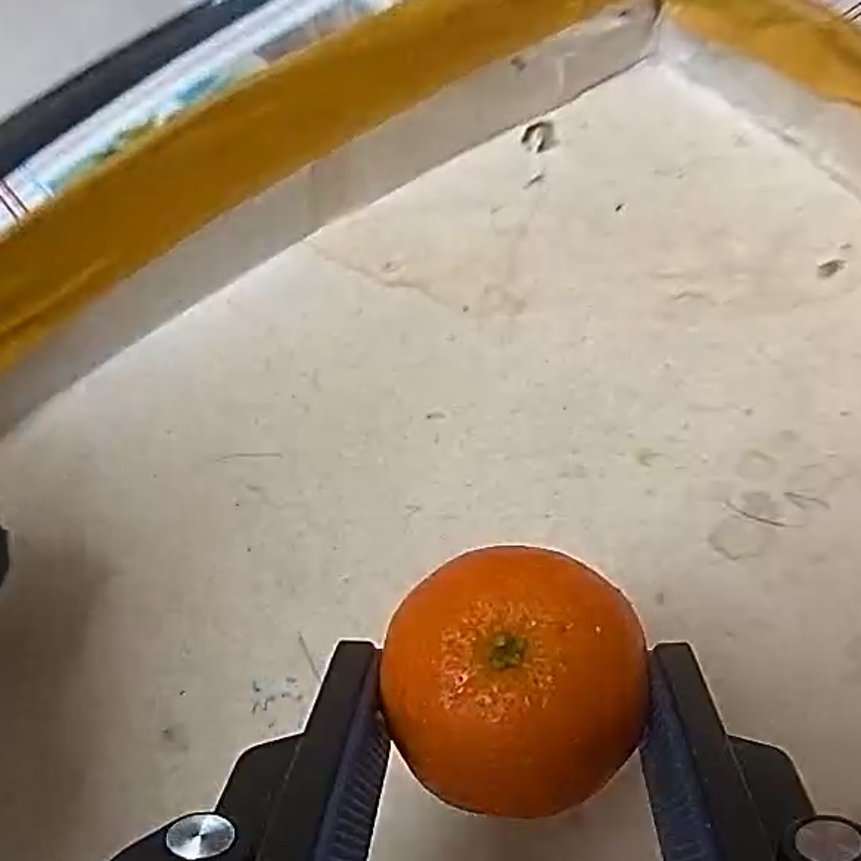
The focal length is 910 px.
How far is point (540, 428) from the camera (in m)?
0.190
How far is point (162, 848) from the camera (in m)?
0.072
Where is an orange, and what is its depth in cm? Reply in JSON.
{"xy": [513, 662], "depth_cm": 10.2}
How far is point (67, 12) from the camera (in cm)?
192.0
